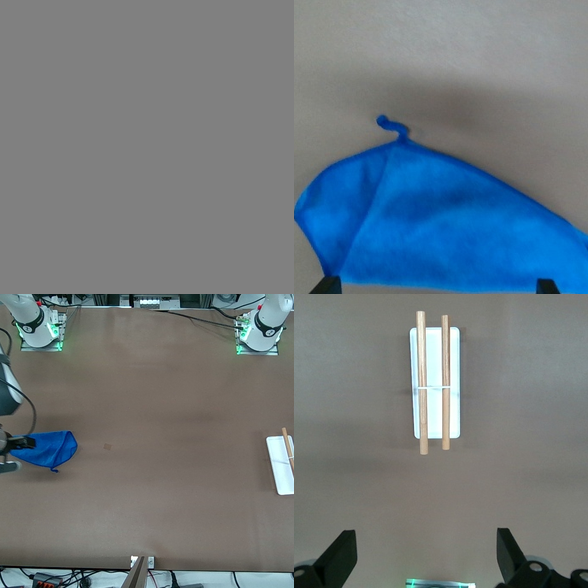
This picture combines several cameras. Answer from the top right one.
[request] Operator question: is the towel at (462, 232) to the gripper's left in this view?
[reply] No.
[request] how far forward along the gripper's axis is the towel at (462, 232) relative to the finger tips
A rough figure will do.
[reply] 16 centimeters or so.
